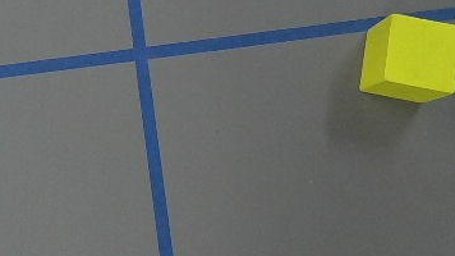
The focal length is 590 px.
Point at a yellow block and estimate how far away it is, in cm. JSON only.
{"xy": [410, 51], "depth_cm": 41.3}
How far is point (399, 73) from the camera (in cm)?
41.0
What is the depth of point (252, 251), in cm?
44.1
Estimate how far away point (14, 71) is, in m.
0.464
